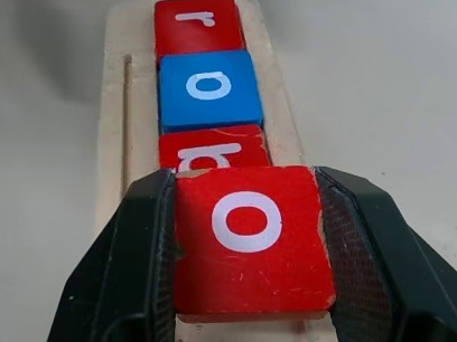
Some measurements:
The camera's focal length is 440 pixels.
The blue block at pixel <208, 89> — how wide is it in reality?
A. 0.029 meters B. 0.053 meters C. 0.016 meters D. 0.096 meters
A. 0.029 meters

